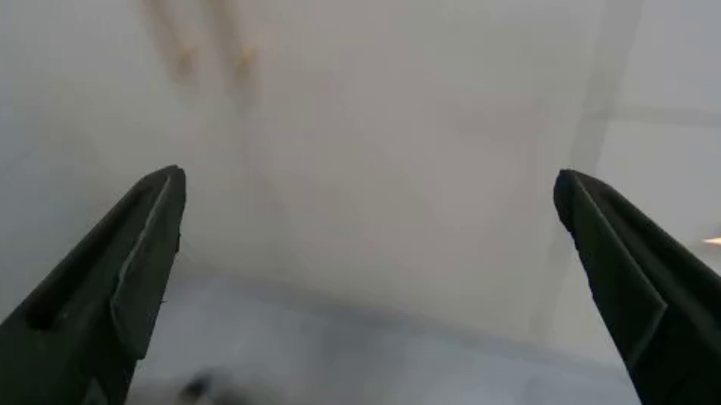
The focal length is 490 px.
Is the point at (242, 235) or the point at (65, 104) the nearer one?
The point at (65, 104) is closest.
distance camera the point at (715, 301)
0.086 metres.
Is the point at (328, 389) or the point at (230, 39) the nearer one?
The point at (230, 39).
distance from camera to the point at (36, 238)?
That's 0.866 metres.
